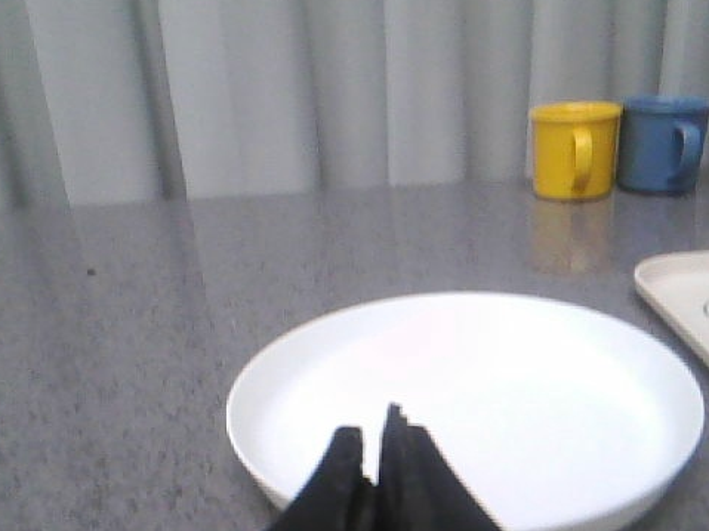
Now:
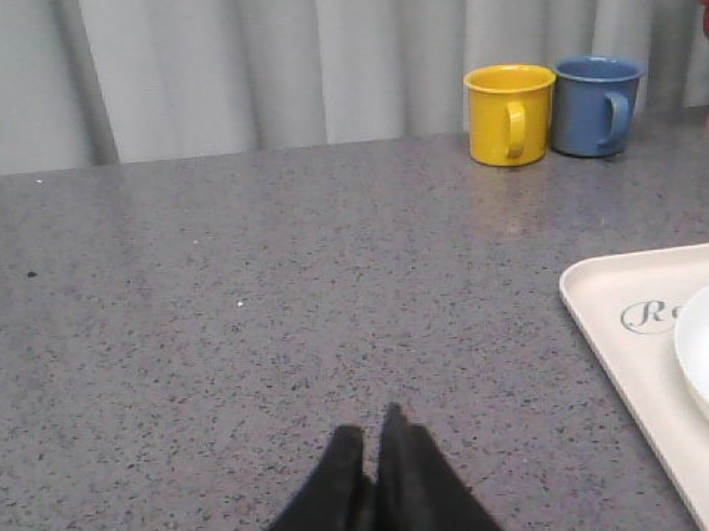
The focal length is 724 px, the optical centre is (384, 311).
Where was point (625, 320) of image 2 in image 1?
[708, 310]
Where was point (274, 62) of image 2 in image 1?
[341, 106]
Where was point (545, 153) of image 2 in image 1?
[611, 189]
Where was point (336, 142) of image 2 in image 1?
[398, 184]
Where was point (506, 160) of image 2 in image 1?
[571, 192]
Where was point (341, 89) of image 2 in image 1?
[405, 132]
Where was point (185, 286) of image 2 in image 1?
[241, 283]
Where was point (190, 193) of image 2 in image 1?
[252, 219]
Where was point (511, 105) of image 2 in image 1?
[577, 132]
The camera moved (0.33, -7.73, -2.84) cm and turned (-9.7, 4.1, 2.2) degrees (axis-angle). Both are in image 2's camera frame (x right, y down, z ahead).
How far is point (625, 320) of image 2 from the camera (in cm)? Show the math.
In image 1: (708, 310)
Lens distortion: small
With the camera's turn undone = (708, 310) rotated by (9.7, -4.1, -2.2) degrees = (650, 177)
Parallax in y = 177 − 320 = -143 px
Pixels from centre = 177 − 311 = -134 px
Depth = (focal length × move down − pixels from centre × move ahead) ÷ parallax = (724 × (-7.73) − (-134) × (-2.84)) ÷ (-143) = (-5596.52 − 380.56) ÷ (-143) = -5977.08 ÷ (-143) = 41.8 cm
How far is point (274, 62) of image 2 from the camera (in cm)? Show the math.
In image 1: (341, 106)
Lens distortion: small
With the camera's turn undone = (341, 106) rotated by (9.7, -4.1, -2.2) degrees = (273, -34)
Parallax in y = -34 − 62 = -96 px
Pixels from centre = -34 − 311 = -345 px
Depth = (focal length × move down − pixels from centre × move ahead) ÷ parallax = (724 × (-7.73) − (-345) × (-2.84)) ÷ (-96) = (-5596.52 − 979.8) ÷ (-96) = -6576.32 ÷ (-96) = 68.5 cm
